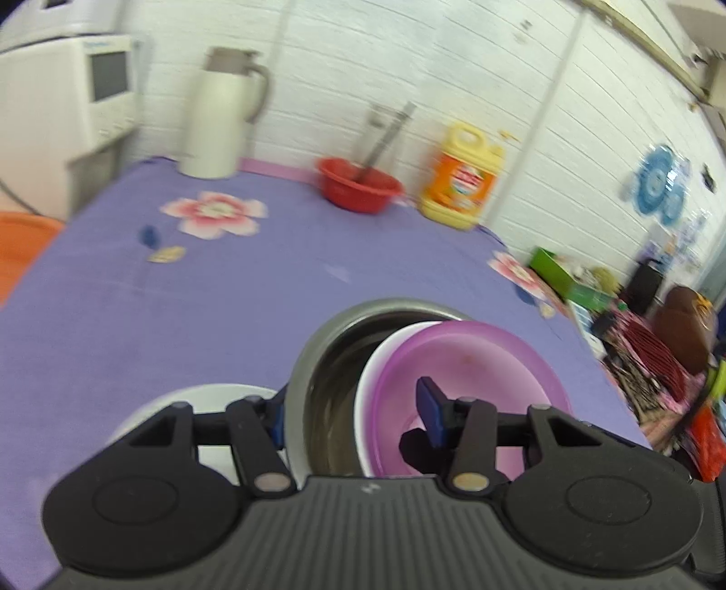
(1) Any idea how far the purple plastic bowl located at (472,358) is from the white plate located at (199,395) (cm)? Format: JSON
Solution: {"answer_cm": 17.1}
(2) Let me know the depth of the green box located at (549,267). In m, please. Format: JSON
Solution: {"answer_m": 0.938}
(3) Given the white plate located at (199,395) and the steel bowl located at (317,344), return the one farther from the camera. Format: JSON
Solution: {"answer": "white plate"}
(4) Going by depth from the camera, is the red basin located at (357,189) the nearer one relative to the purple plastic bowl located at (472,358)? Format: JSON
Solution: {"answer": false}
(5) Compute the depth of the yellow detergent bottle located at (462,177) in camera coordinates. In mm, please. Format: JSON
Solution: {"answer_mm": 684}
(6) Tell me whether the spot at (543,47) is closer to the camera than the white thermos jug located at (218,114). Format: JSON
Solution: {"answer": false}
